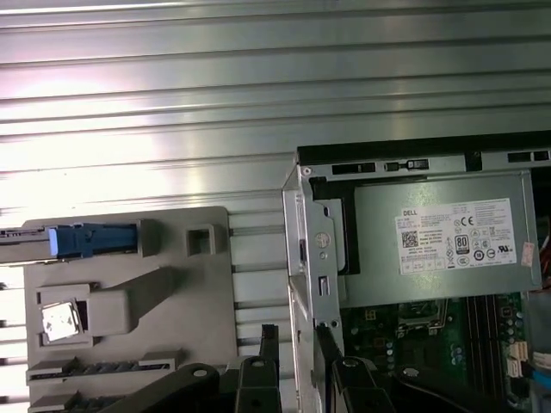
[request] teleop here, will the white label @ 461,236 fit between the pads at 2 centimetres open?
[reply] No.
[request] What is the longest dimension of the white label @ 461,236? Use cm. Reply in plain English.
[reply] 7.7 centimetres or so.
